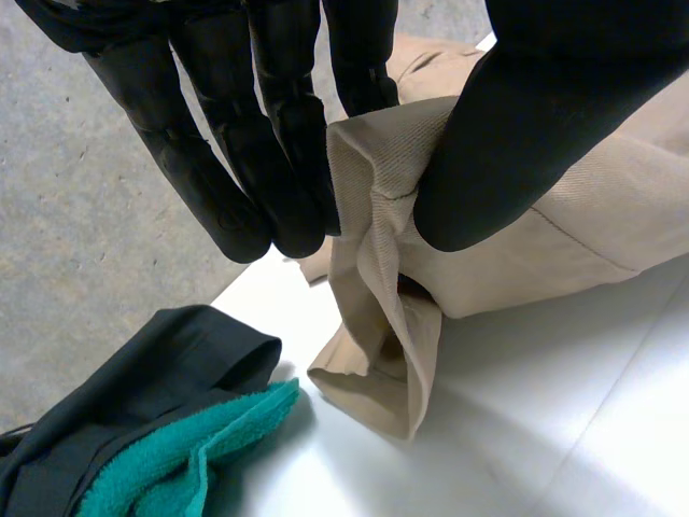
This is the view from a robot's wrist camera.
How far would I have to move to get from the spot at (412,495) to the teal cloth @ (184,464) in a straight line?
0.137 m.
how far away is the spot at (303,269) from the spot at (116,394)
0.250 m.
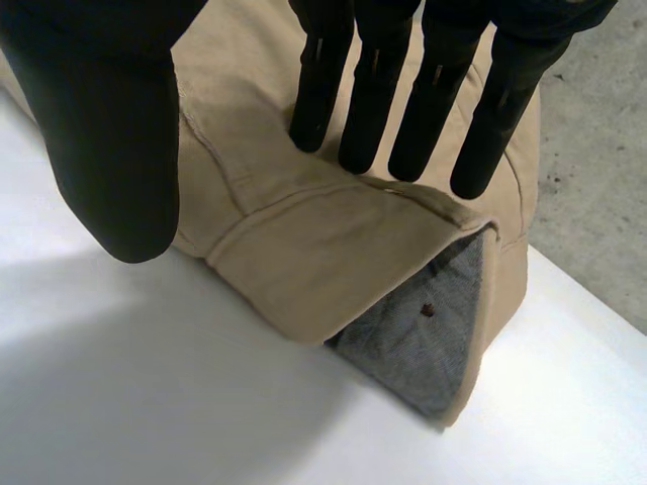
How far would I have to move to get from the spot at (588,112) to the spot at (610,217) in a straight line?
0.121 m.
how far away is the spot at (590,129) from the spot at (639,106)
0.045 m.
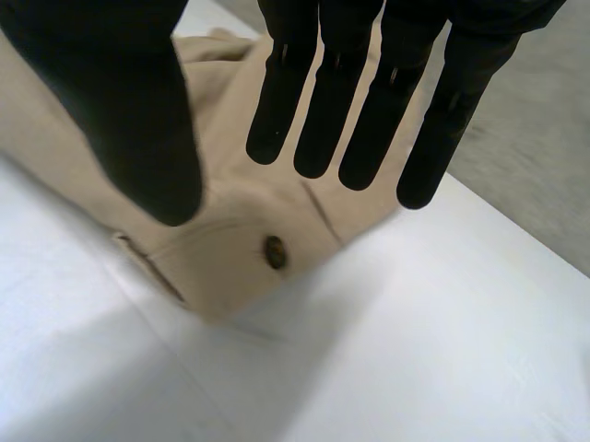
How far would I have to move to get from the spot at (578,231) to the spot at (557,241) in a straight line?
0.029 m.
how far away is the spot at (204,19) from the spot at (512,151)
0.556 m.
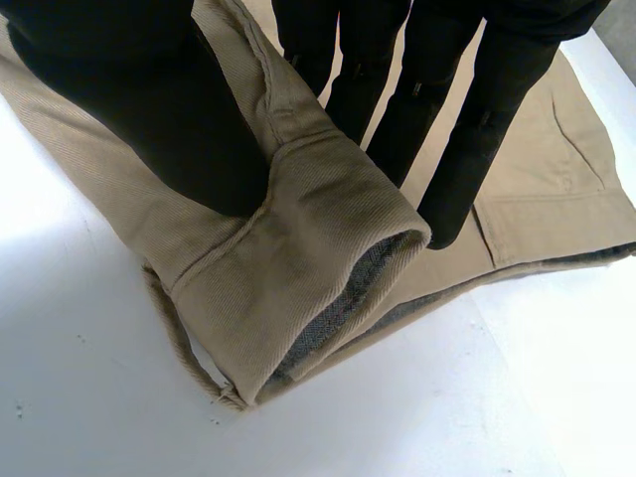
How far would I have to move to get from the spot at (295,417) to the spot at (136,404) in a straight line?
0.050 m.
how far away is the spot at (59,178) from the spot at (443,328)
0.167 m.
